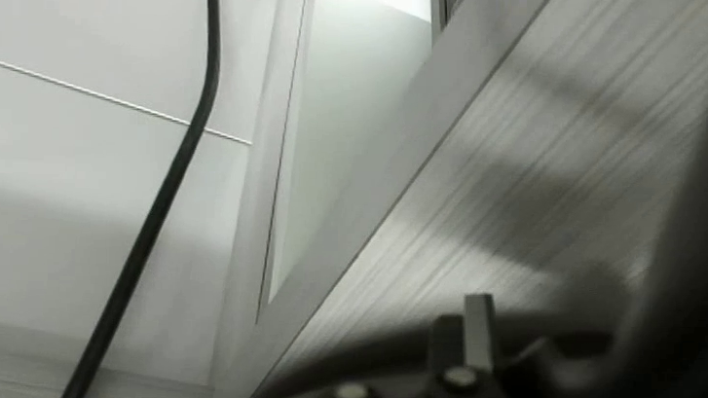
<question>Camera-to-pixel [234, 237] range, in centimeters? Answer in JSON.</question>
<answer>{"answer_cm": 47.1}</answer>
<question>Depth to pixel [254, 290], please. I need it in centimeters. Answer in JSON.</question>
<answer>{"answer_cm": 45.0}</answer>
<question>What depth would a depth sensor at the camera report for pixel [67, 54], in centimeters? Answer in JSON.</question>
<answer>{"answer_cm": 50.6}</answer>
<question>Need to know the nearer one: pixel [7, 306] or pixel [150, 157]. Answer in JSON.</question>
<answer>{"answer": "pixel [7, 306]"}</answer>
